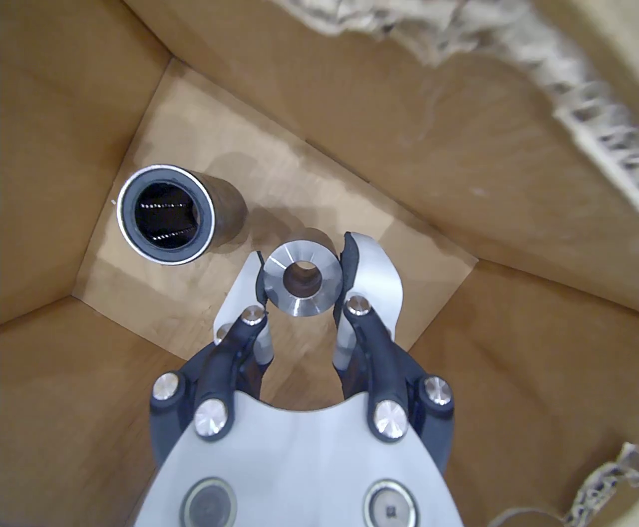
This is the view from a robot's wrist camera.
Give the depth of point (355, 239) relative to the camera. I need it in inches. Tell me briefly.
Point (355, 239) sits about 4in away.
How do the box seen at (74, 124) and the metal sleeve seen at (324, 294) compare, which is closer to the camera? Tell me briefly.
The metal sleeve is closer to the camera.
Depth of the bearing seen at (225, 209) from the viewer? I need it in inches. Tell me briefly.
I'd estimate 5in.
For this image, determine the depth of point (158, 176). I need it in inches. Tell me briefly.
About 4in from the camera.
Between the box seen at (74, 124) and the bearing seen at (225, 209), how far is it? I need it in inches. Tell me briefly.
~4in
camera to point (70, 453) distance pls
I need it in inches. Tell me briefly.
Looks like 4in.
